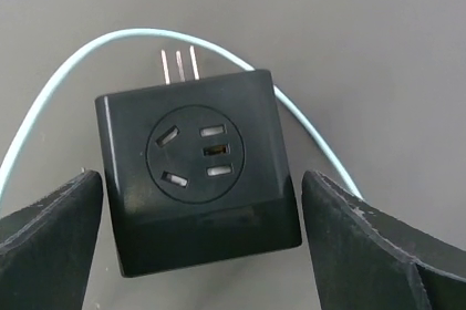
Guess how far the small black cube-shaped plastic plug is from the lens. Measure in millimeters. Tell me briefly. The small black cube-shaped plastic plug has a depth from the camera of 135 mm.
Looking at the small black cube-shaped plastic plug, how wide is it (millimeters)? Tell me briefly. The real width of the small black cube-shaped plastic plug is roughly 57 mm.
